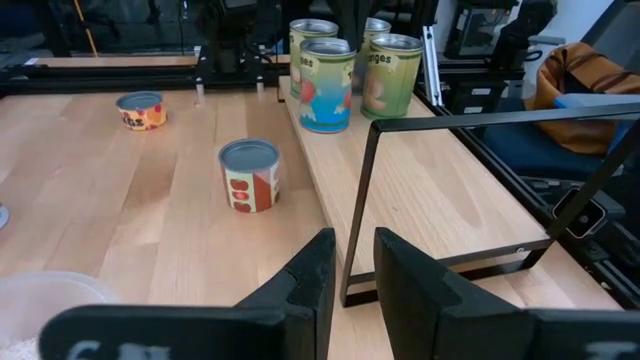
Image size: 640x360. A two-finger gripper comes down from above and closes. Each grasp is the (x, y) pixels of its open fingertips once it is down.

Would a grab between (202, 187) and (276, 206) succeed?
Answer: No

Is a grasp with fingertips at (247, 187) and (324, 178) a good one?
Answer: No

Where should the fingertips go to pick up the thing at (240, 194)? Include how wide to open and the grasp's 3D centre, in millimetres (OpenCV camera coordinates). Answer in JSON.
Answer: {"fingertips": [[213, 181], [289, 174]], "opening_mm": 86, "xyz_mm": [-81, -6, 369]}

